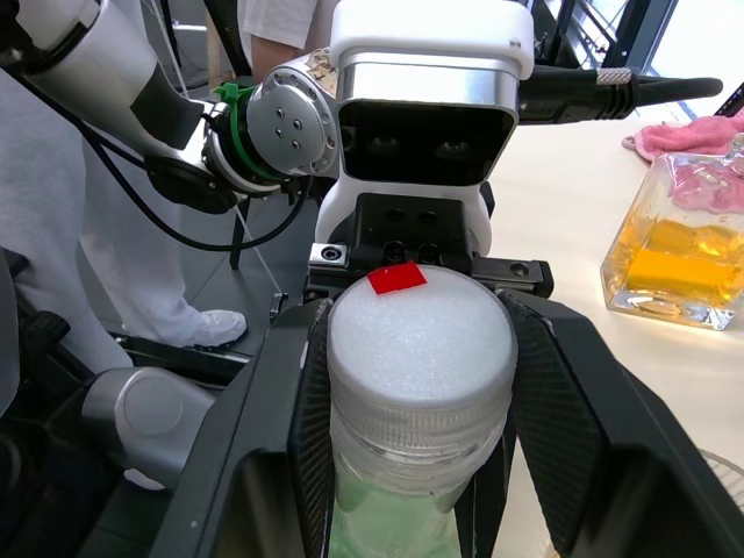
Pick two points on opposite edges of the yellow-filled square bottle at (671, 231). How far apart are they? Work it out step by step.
Physical size ≈ 13.3 cm
Edge pixels: (671, 154), (671, 321)
Size in pixels = 321 - 154 = 167 px
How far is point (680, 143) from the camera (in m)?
0.556
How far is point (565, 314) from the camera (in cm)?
8.1
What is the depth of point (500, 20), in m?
0.091
